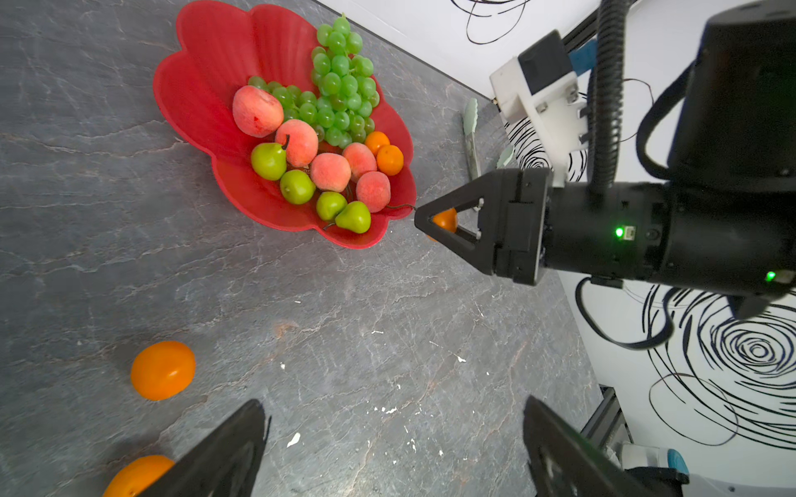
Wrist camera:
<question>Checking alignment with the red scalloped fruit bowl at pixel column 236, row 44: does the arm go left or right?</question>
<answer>left</answer>
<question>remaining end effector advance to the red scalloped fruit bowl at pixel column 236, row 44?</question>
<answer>around 26.0 cm</answer>
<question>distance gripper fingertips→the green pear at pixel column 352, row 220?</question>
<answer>around 19.6 cm</answer>
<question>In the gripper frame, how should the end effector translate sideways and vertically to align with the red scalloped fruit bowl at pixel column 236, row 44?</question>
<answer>left 15.2 cm and up 13.4 cm</answer>
